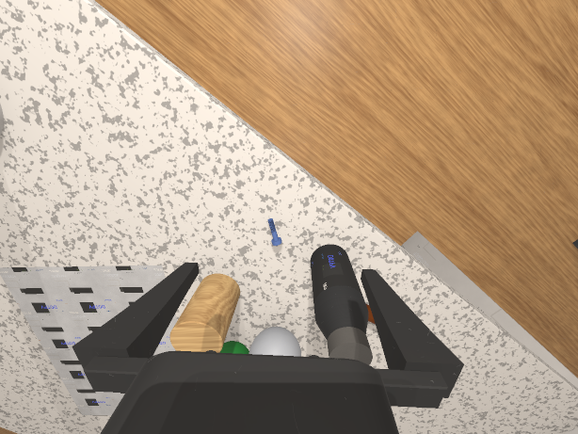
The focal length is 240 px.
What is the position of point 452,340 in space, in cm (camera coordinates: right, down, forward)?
(22.2, 16.7, 31.7)

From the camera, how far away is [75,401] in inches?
15.65

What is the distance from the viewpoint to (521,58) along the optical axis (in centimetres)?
72.4

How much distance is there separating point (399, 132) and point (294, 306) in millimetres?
765

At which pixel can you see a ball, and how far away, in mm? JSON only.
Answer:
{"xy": [276, 343], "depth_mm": 274}

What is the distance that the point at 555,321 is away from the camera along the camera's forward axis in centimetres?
110.7

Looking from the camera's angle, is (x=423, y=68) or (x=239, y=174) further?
(x=423, y=68)

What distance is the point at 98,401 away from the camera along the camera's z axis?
39.5 centimetres

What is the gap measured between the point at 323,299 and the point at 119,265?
0.255m

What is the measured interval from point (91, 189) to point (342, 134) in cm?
75.0

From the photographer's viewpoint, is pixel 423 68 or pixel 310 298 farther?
pixel 423 68

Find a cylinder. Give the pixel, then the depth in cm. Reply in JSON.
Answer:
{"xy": [207, 315], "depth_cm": 23.0}

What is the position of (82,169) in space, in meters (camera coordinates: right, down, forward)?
(-0.214, -0.049, 0.248)

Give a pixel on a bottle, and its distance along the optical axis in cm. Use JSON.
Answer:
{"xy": [339, 304], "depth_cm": 18.5}

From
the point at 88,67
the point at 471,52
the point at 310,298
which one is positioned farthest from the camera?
the point at 471,52

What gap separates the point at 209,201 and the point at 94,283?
195 millimetres

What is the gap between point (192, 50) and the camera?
755 millimetres

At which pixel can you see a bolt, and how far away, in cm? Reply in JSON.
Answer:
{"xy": [274, 233], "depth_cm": 25.7}

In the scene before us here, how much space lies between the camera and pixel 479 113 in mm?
787

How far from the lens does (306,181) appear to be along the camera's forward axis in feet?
0.796

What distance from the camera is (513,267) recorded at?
1.006 meters
